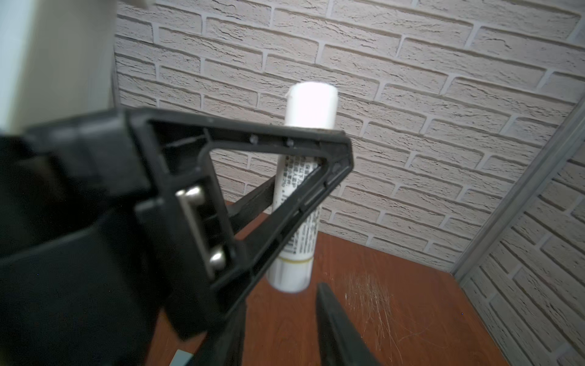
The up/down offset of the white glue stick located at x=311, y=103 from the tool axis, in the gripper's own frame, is 7.5 cm up.
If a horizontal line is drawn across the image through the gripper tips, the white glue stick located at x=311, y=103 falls above it.
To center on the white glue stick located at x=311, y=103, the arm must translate right.
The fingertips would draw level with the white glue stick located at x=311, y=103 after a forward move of 3.0 cm.
